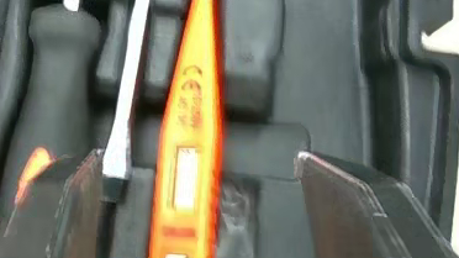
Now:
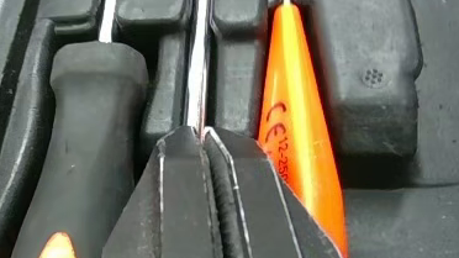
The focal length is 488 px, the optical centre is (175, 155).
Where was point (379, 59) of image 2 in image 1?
[254, 46]
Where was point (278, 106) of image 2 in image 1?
[190, 68]
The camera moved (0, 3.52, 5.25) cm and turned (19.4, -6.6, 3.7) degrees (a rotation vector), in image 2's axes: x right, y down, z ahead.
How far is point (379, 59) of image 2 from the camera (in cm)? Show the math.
Match in image 1: (254, 46)
Lens distortion: small
Corrected for the turn = (254, 46) rotated by (-19.4, 6.6, -3.7) degrees = (309, 206)
Shift in y = 206 - 59 = 147 px
Pixels from centre = 206 - 155 = 51 px
Depth = (focal length · move down - pixels from centre · move ahead) / shift = (488 · 3.52 - 51 · 5.25) / 147 = (1717.76 - 267.75) / 147 = 1450.01 / 147 = 9.9 cm
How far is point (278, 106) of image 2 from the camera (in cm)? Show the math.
Match in image 1: (190, 68)
Lens distortion: small
Corrected for the turn = (190, 68) rotated by (-19.4, 6.6, -3.7) degrees = (247, 232)
Shift in y = 232 - 106 = 126 px
Pixels from centre = 232 - 155 = 77 px
Depth = (focal length · move down - pixels from centre · move ahead) / shift = (488 · 3.52 - 77 · 5.25) / 126 = (1717.76 - 404.25) / 126 = 1313.51 / 126 = 10.4 cm
